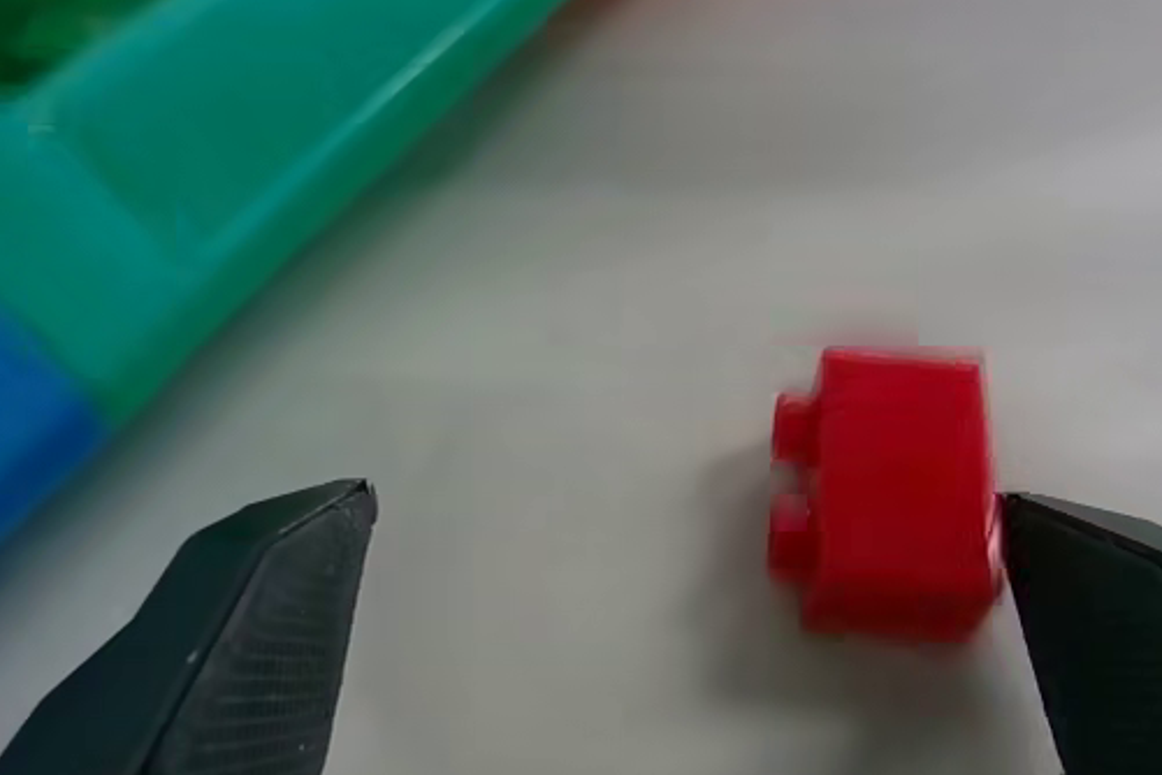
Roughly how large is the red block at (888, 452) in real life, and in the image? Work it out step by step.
True size: about 3.5 cm
Edge pixels: (883, 633), (891, 348)
Apparent size = sqrt((891 - 883)^2 + (633 - 348)^2) = 285 px
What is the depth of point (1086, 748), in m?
0.083
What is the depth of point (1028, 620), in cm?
10.0
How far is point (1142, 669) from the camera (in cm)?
7.3
